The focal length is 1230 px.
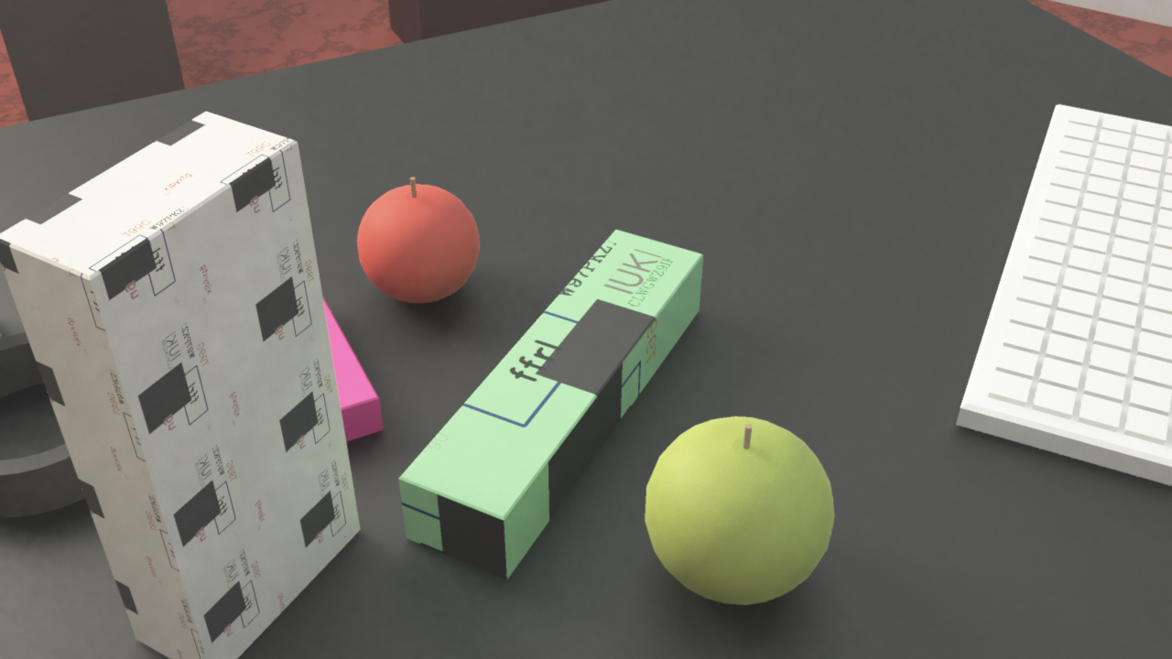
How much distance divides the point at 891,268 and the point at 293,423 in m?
0.34

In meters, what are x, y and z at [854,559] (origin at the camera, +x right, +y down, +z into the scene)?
(0.106, 0.091, 0.484)

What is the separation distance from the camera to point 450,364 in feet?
1.89

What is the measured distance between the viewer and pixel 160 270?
1.140ft

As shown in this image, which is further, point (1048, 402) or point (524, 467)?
point (1048, 402)

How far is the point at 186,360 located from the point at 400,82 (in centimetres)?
45.7

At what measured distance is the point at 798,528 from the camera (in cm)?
43.1

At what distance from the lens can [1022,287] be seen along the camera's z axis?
1.956 ft

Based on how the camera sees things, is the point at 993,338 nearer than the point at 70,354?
No

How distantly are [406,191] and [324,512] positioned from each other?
0.18 m

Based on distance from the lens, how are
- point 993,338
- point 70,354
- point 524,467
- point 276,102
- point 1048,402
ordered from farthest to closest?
point 276,102 → point 993,338 → point 1048,402 → point 524,467 → point 70,354

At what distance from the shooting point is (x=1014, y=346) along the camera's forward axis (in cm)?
56.3

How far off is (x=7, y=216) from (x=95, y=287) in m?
0.39

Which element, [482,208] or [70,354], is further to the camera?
[482,208]

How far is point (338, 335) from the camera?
560 mm

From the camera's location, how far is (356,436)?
0.53m

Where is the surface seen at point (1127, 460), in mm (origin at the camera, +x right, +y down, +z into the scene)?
(228, 55, 516)

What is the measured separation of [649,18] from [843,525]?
1.586 ft

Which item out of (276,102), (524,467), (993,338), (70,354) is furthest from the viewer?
(276,102)

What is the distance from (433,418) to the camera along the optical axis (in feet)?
1.79

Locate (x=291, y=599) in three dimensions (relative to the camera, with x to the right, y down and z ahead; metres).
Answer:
(-0.112, 0.102, 0.465)

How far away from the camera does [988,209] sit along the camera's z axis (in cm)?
68.2

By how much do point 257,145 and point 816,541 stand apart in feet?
0.77
